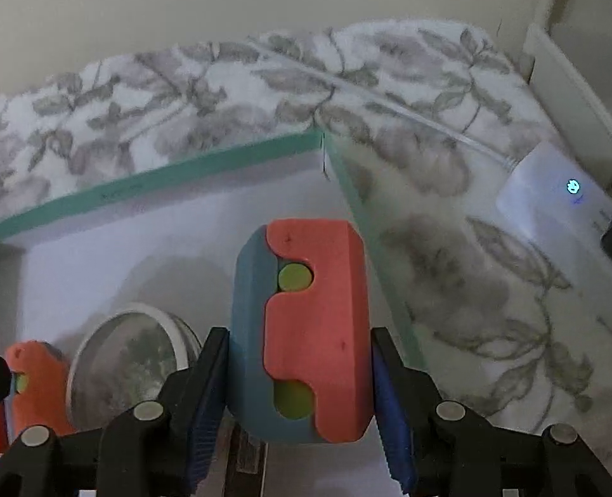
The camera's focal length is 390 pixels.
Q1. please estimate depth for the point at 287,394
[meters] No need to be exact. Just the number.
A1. 0.10

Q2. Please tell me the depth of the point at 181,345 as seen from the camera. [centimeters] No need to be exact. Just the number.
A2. 13

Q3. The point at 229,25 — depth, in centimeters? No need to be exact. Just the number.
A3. 31

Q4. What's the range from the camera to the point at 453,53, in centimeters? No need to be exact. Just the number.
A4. 28

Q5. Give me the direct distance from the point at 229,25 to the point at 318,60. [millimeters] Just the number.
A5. 100

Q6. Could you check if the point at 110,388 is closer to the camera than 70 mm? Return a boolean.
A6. false

